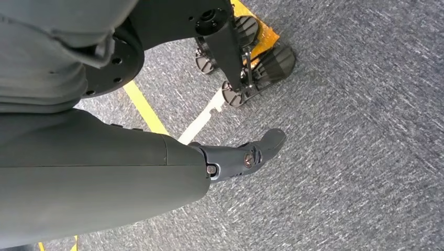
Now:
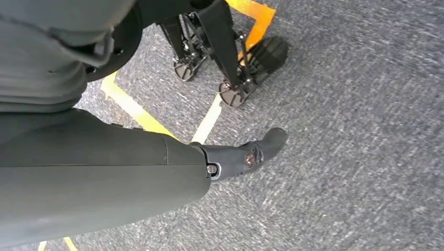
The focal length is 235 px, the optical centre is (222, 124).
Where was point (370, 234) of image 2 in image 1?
out of view
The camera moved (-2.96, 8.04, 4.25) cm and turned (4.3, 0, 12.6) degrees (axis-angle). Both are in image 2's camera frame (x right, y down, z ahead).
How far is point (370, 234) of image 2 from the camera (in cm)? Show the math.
In image 1: out of view, so can't triangulate
Depth ~ 49.2 cm
